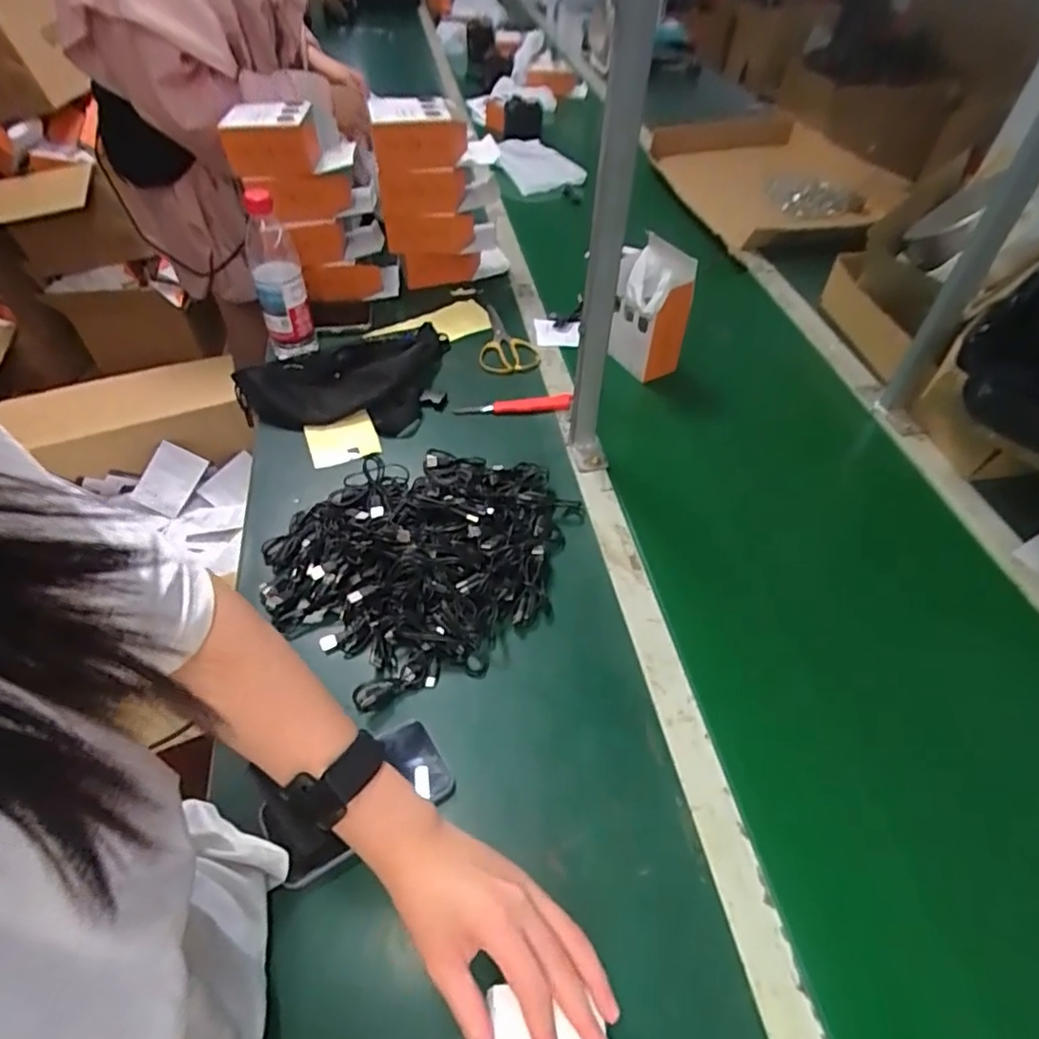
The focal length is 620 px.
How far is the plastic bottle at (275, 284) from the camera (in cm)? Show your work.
Endpoints: (253, 186), (297, 357)
Real size ≈ 24.0 cm
Apparent size = √((297 - 253)² + (357 - 186)²) = 177 px
Distance = focal length × real size / apparent size = 620 × 24.0 / 177 = 84.1 cm
